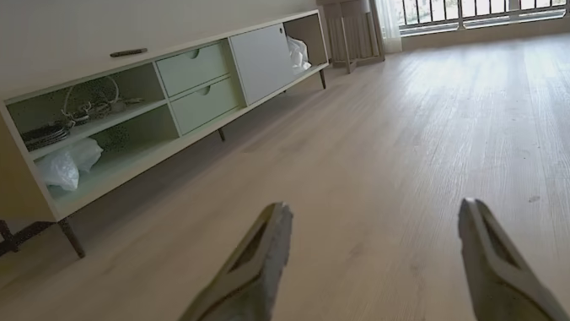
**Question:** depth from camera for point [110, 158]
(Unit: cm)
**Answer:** approx. 159.9 centimeters

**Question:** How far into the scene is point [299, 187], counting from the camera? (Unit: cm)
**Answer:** approx. 143.0 centimeters

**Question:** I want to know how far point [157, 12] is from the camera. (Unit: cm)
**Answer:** approx. 199.5 centimeters

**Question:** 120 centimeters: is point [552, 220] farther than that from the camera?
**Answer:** no

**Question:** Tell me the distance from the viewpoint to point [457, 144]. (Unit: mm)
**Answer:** approx. 1428 millimeters

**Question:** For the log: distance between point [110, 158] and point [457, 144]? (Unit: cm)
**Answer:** approx. 122.6 centimeters

